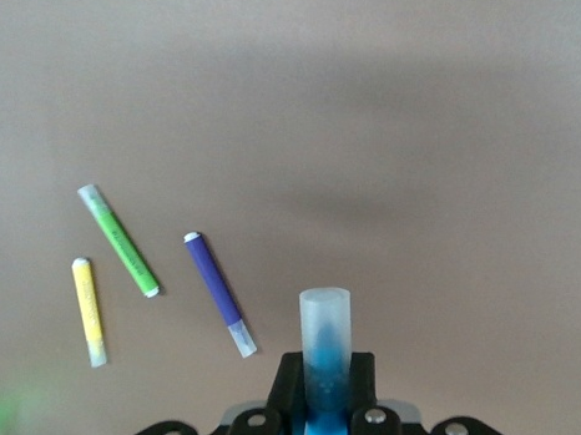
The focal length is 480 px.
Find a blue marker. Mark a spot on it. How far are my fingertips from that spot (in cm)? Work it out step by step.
Where the fingertips would meet: pixel (327, 378), depth ≈ 16.4 cm
Blue marker: pixel (195, 241), depth ≈ 45.7 cm
Forward = object depth − fingertip depth = 45.7 − 16.4 = 29.3 cm
Right of the fingertips ≈ -14.5 cm
Down from the fingertips ≈ -2.3 cm
Total distance = √(forward² + right² + down²) = √(29.3² + (-14.5)² + (-2.3)²) = 32.8 cm
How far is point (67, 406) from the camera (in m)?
0.61
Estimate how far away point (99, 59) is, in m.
0.46
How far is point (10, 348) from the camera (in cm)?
62.1
